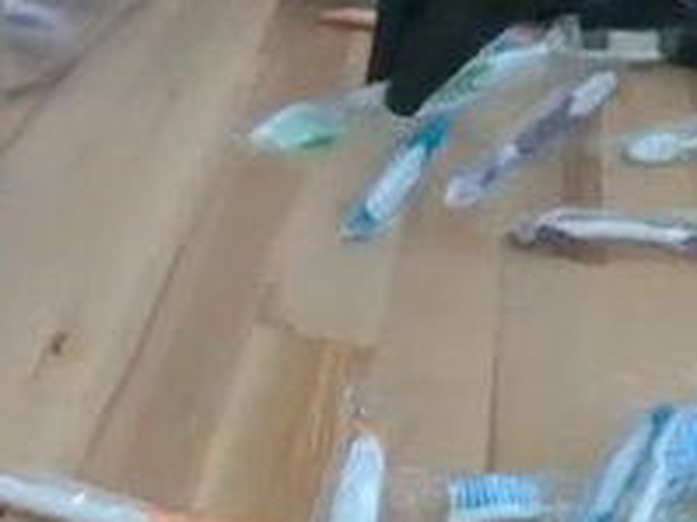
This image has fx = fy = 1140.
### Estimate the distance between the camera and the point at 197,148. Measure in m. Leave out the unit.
0.513

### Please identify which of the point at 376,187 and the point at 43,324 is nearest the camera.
point at 43,324

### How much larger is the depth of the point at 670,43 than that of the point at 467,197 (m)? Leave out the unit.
0.143

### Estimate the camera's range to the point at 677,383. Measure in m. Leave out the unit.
0.422

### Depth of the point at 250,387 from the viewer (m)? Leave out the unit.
0.398

